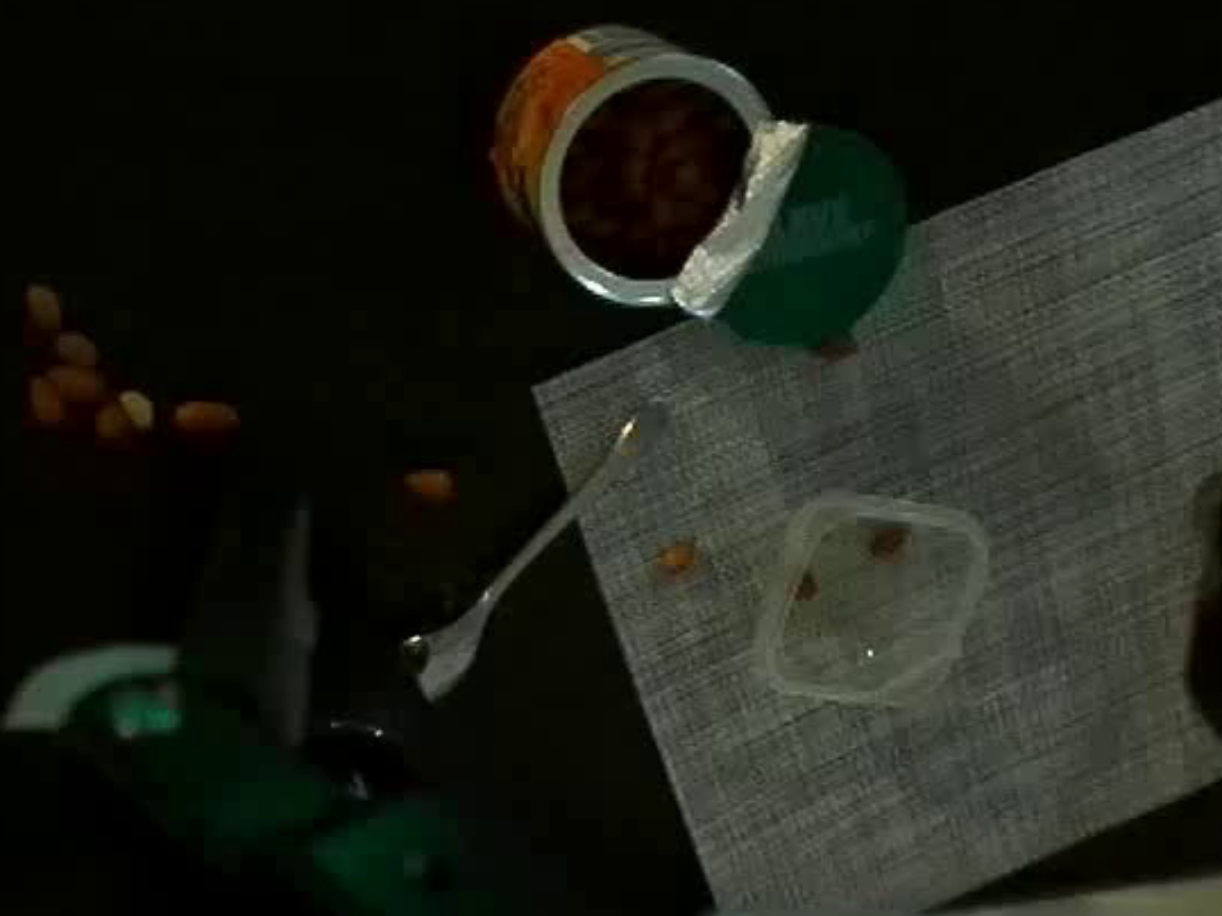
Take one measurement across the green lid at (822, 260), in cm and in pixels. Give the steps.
True span ≈ 8.0 cm
Opposite edges: (781, 343), (878, 151)
Span in pixels = √((878 − 781)² + (343 − 151)²) = 215 px
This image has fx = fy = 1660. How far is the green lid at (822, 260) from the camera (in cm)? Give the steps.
Distance = focal length × true span / span in pixels = 1660 × 8.0 / 215 = 61.8 cm
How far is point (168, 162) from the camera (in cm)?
57.1
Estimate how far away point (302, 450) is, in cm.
62.2
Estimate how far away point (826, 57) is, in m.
0.613
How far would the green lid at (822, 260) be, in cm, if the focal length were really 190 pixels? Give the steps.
Distance = focal length × true span / span in pixels = 190 × 8.0 / 215 = 7.1 cm
